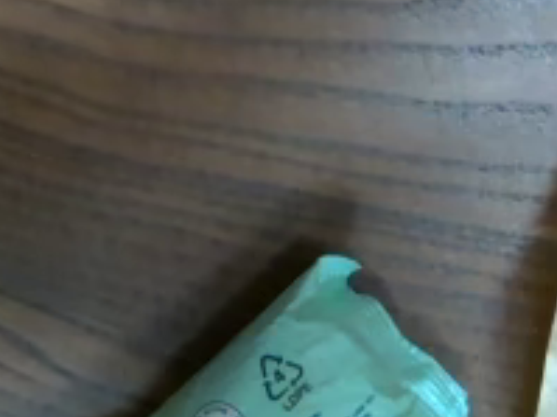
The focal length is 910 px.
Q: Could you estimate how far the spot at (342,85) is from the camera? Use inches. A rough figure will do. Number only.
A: 8
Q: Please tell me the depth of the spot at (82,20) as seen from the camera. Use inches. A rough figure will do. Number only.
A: 8
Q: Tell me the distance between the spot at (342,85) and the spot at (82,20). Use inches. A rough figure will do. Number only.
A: 2
